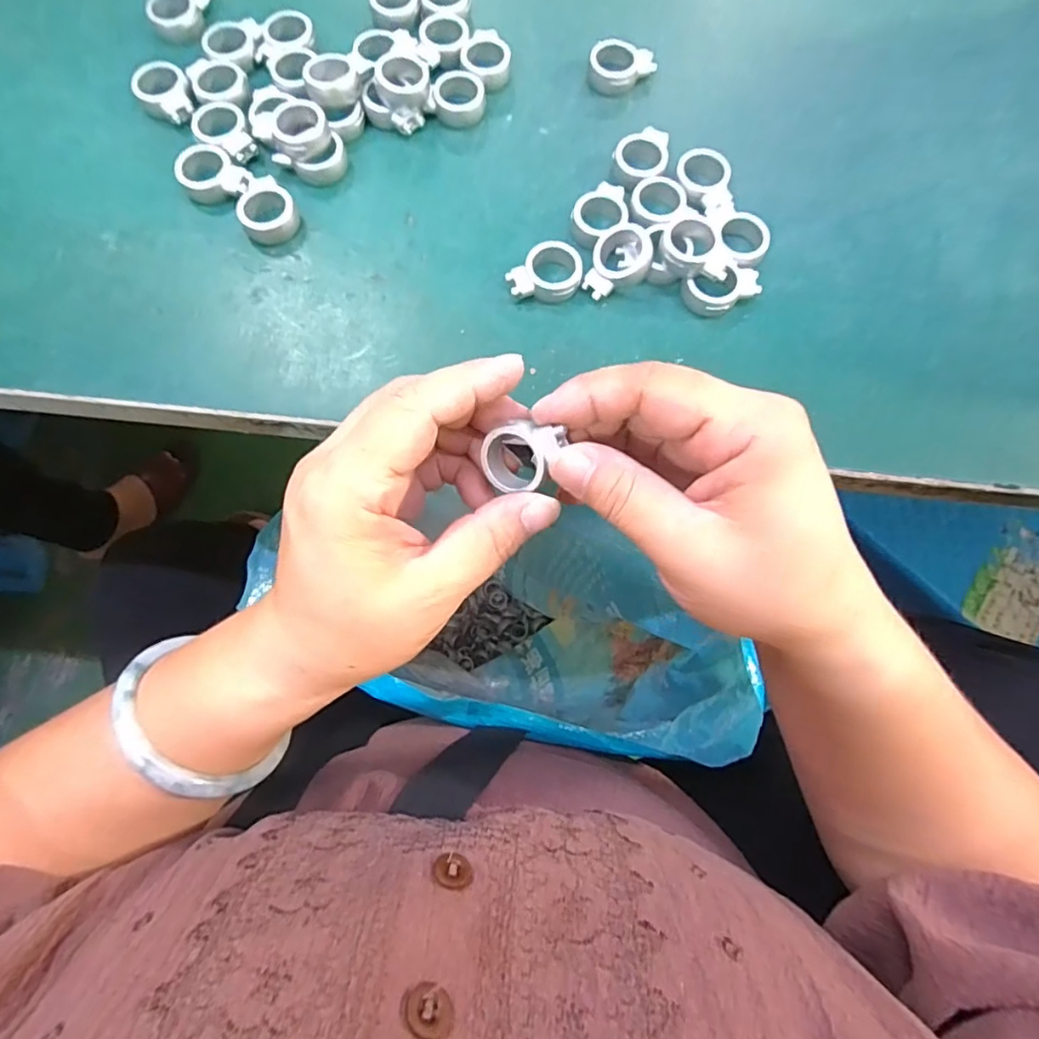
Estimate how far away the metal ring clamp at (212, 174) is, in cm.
27.3
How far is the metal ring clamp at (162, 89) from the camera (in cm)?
28.5
